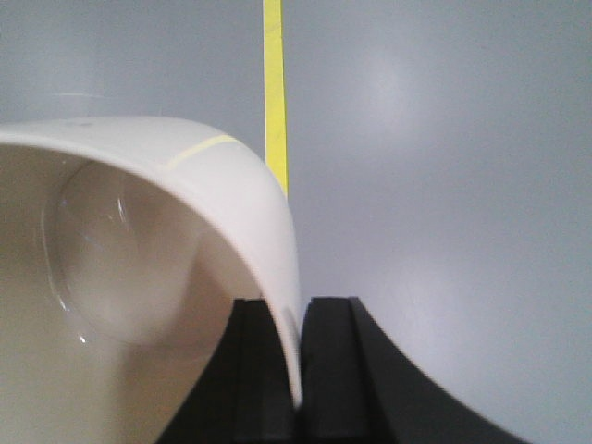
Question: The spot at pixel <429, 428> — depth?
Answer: roughly 6.4 cm

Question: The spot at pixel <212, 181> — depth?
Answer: roughly 9.7 cm

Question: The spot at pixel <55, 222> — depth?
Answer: roughly 17.0 cm

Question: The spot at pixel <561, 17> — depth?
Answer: roughly 140.3 cm

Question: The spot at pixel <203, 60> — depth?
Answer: roughly 139.3 cm

